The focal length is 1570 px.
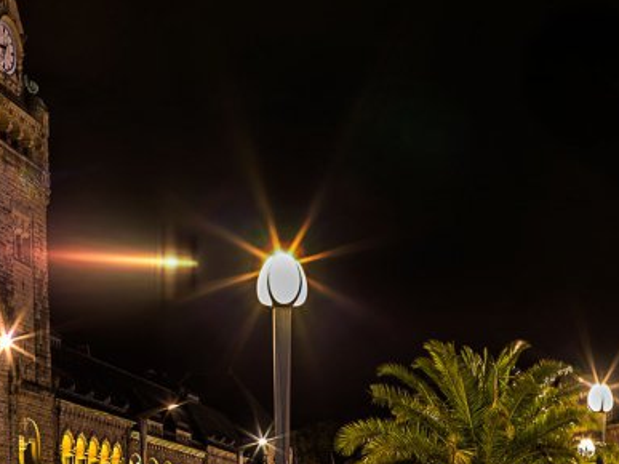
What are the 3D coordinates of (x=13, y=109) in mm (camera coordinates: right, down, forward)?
(-12895, -5387, 67731)

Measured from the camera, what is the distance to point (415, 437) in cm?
3191

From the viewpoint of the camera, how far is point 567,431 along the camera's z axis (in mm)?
33939

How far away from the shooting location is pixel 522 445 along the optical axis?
32675 millimetres

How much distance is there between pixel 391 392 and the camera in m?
32.2

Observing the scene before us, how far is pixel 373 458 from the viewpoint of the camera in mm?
32047

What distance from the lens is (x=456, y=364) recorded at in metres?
32.5

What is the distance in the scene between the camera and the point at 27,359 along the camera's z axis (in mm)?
65771

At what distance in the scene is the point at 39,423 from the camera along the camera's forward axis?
67.4m

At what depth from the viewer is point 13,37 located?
6977 centimetres

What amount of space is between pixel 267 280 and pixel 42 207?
5362cm

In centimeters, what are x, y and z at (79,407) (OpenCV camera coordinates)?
(-1148, 881, 7789)

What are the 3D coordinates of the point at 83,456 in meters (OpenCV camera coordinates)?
(-11.29, 11.36, 78.29)
